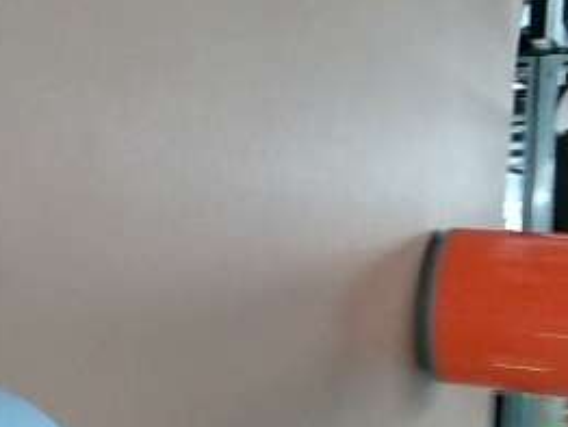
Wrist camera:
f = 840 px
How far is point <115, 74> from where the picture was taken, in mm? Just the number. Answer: 404
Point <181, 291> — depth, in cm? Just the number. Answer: 47.0
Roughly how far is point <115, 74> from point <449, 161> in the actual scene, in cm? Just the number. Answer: 74.0
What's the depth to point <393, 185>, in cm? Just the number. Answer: 85.8
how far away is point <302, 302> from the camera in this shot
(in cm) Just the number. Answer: 64.4
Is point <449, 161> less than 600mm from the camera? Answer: no
